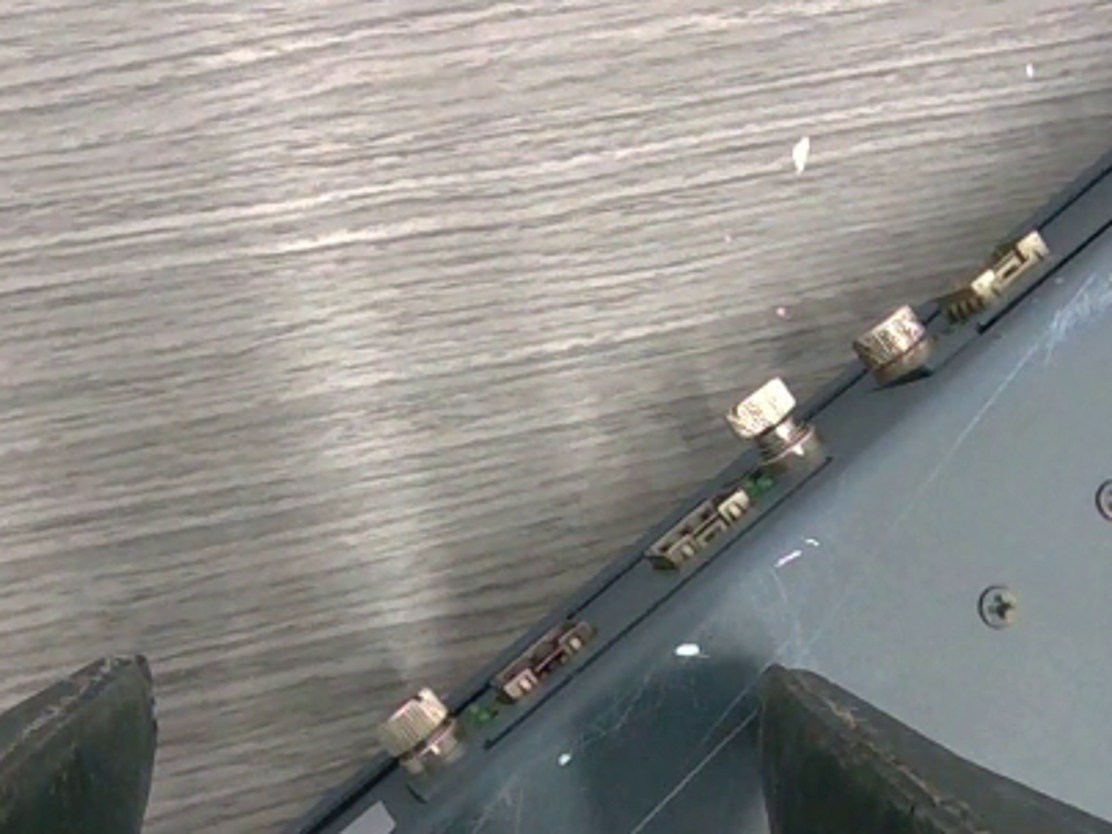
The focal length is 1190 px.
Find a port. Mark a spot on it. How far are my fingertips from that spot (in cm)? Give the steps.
Where the fingertips would meet: at (453, 691), depth ≈ 14.9 cm
Port: at (565, 639), depth ≈ 16.9 cm
Forward = object depth - fingertip depth = 16.9 - 14.9 = 2.0 cm
Right of the fingertips ≈ 1.6 cm
Down from the fingertips ≈ -0.5 cm
Distance = √(forward² + right² + down²) = √(2.0² + 1.6² + (-0.5)²) = 2.6 cm
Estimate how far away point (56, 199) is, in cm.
18.2
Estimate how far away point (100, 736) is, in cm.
12.9
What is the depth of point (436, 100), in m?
0.193
